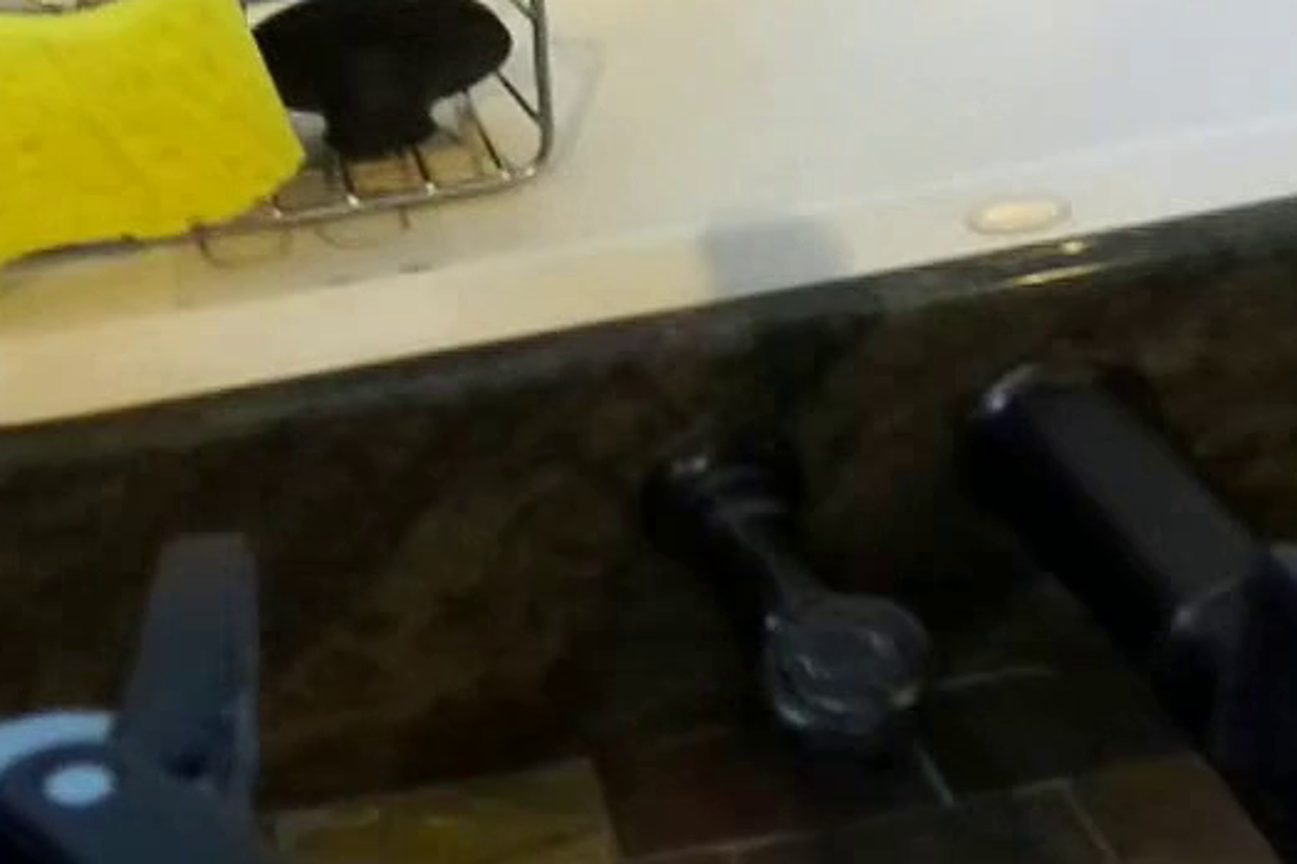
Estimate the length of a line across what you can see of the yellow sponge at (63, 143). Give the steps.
Actual size ≈ 6.5 cm
Edge pixels: (22, 13), (94, 240)
Size in pixels = √((94 - 22)² + (240 - 13)²) = 238 px
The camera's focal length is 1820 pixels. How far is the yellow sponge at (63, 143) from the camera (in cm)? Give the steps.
Distance = focal length · actual size / size in pixels = 1820 · 6.5 / 238 = 49.7 cm
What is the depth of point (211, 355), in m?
0.50
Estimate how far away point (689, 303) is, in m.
0.51
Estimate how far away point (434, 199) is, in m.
0.55
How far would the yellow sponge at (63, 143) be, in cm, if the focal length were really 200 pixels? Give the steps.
Distance = focal length · actual size / size in pixels = 200 · 6.5 / 238 = 5.5 cm
